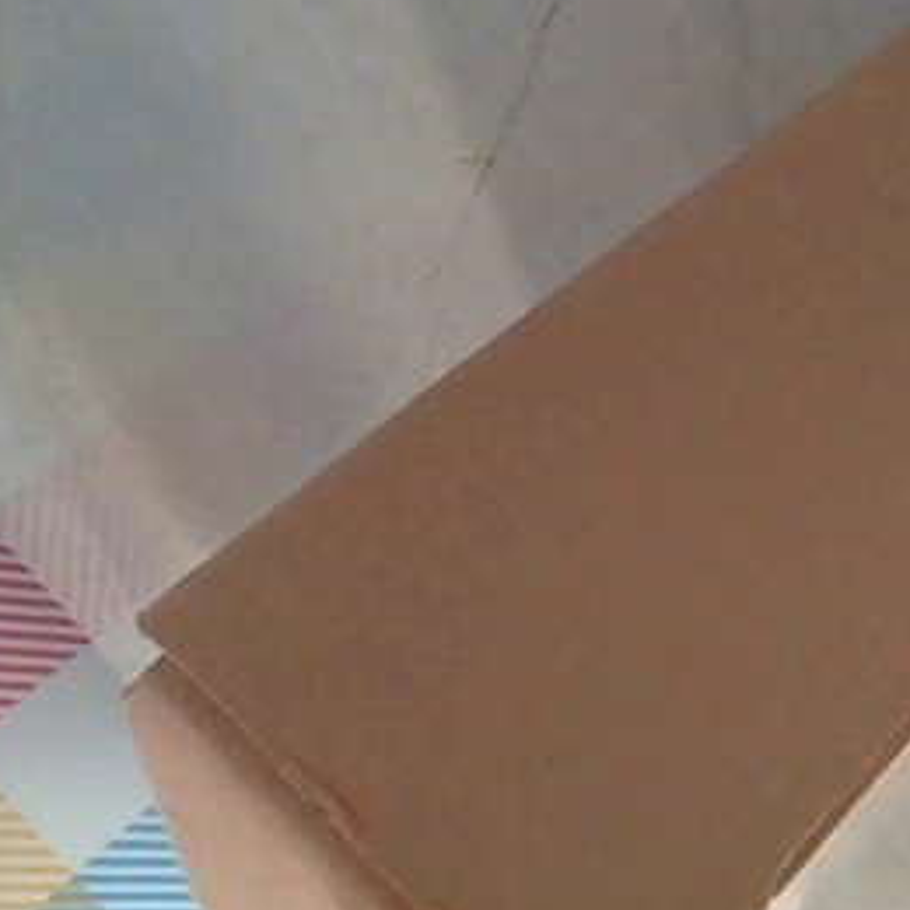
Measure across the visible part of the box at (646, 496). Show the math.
Physical size ≈ 3.9 cm
Edges: (494, 344), (898, 747)
Size in pixels = √((898 − 494)² + (747 − 344)²) = 571 px
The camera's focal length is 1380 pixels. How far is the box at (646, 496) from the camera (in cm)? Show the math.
Distance = focal length × physical size / size in pixels = 1380 × 3.9 / 571 = 9.4 cm
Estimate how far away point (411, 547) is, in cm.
9.1
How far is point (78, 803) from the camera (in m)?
0.717
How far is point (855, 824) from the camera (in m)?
0.257
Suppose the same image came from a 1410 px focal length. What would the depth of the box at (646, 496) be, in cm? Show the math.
Distance = focal length × physical size / size in pixels = 1410 × 3.9 / 571 = 9.6 cm
